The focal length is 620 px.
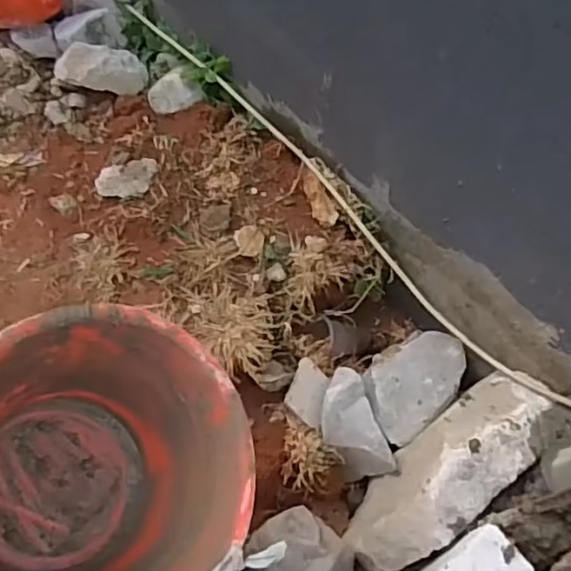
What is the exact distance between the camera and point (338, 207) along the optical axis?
36.26 inches

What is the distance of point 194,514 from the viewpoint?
53.8cm

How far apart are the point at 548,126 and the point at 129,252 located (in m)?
0.591

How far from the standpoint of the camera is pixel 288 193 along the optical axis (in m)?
0.940

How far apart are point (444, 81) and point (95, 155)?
596 millimetres

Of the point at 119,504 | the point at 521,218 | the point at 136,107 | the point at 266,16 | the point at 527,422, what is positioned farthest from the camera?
the point at 136,107

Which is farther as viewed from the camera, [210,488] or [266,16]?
[266,16]

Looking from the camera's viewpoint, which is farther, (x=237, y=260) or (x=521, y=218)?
(x=237, y=260)

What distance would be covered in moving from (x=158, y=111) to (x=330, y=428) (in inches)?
23.51

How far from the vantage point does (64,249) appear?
0.914 meters

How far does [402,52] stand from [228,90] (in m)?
0.420

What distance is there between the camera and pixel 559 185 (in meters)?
0.605

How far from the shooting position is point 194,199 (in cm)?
95.2

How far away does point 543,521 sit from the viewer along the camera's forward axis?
735mm

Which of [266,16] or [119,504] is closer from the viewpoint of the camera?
[119,504]

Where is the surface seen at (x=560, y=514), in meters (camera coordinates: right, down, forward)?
(0.305, 0.254, 0.711)

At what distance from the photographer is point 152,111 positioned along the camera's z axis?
1.042 m

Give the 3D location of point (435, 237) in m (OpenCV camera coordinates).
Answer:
(0.195, -0.063, 0.809)

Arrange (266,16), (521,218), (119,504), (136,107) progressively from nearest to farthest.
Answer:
1. (119,504)
2. (521,218)
3. (266,16)
4. (136,107)

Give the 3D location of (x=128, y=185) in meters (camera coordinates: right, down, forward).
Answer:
(-0.246, -0.156, 0.959)

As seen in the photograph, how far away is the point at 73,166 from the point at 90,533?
60.8 cm

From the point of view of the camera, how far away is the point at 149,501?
0.595m

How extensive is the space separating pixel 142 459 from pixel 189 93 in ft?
2.123
